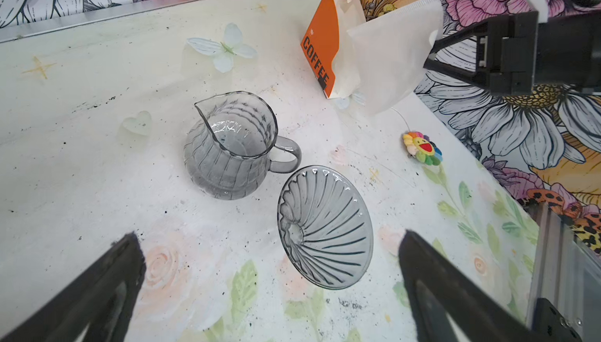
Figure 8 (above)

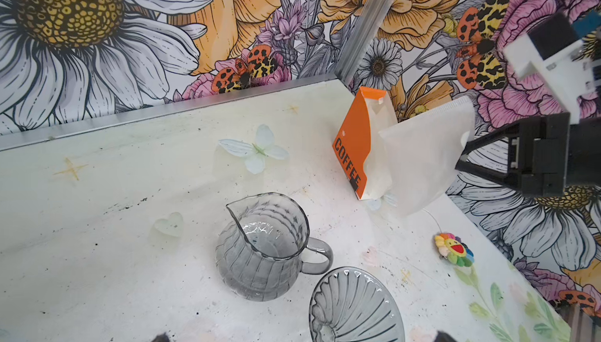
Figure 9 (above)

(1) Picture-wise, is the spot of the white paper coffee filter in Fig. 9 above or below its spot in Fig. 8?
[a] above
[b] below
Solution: b
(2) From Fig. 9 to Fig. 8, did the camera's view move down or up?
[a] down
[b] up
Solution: a
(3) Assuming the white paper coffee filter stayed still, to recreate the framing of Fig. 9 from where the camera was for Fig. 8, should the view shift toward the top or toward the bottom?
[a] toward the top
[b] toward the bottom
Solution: a
